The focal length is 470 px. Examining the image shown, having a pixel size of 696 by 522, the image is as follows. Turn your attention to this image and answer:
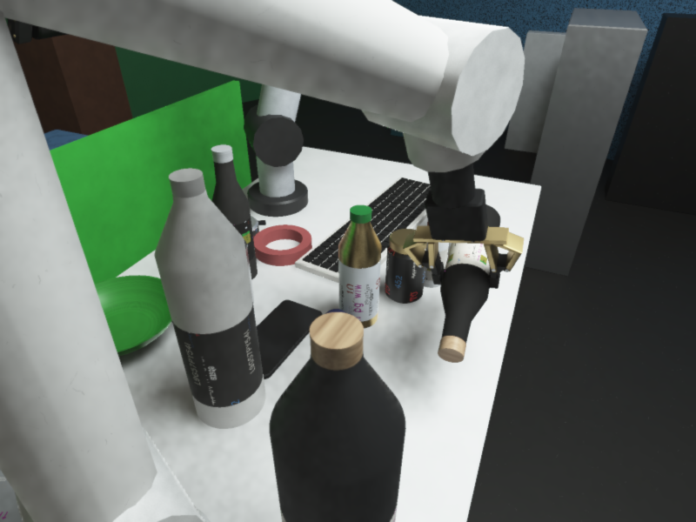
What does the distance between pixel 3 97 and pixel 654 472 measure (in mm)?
1624

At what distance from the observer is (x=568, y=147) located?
179.3cm

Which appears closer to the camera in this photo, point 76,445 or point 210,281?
point 76,445

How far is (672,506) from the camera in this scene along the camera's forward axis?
4.022 ft

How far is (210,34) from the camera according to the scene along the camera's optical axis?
0.231m

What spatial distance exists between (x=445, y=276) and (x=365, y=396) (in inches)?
13.85

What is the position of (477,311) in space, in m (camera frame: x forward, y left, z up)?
(0.573, -0.157, -0.062)

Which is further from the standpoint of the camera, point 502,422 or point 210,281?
point 502,422

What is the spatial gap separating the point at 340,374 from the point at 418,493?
1.045ft

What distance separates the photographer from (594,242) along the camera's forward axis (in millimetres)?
2306

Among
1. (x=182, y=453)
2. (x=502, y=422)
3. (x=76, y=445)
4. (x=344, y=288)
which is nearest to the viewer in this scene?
(x=76, y=445)

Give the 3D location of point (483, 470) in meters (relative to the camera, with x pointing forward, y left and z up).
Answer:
(1.309, -0.375, -0.580)

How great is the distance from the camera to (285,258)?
0.851 meters

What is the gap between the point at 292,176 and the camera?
3.329ft

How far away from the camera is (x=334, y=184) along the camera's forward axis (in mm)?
1150

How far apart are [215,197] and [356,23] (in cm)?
50.1

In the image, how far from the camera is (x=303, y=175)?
119.2 cm
